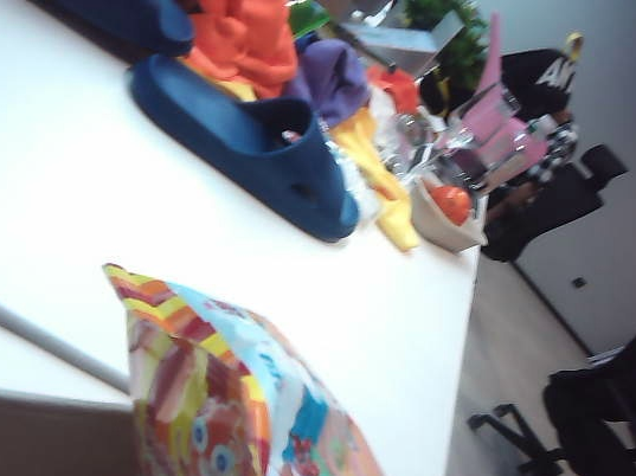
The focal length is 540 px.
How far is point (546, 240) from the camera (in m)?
4.80
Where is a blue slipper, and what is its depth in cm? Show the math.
Position in the image: (242, 139)
Opposite edges: (151, 56), (356, 204)
Span in pixels = √((356 - 151)² + (204 - 56)²) = 253 px
True span ≈ 26.1 cm
Distance from the camera = focal length × true span / span in pixels = 540 × 26.1 / 253 = 55.7 cm
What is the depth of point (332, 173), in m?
0.55
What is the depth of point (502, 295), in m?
4.27
